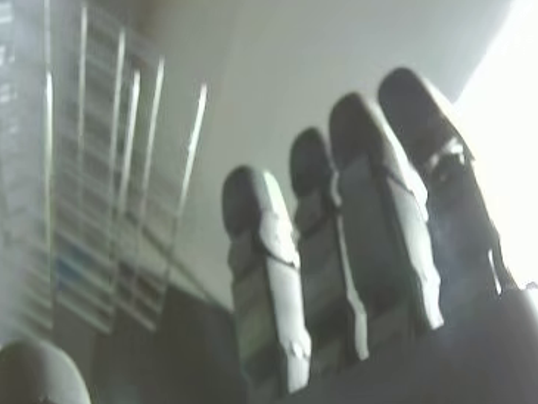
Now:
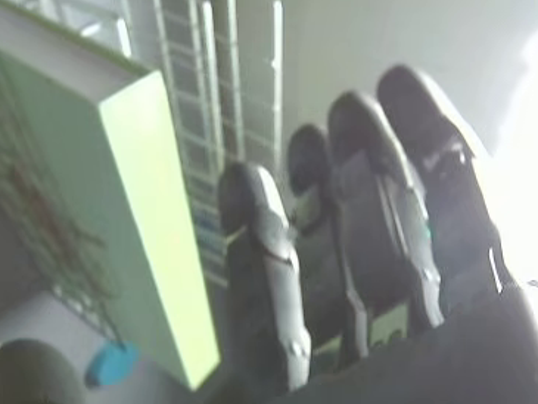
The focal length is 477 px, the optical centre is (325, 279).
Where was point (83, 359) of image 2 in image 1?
out of view
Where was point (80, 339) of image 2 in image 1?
out of view
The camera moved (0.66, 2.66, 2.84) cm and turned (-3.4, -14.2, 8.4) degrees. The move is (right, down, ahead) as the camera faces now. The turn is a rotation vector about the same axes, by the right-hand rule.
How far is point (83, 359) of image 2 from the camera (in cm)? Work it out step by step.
Same point in image 1: out of view, so can't triangulate
Depth ≈ 46.7 cm
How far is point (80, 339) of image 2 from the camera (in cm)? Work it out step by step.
Same point in image 1: out of view, so can't triangulate
Depth ≈ 44.9 cm
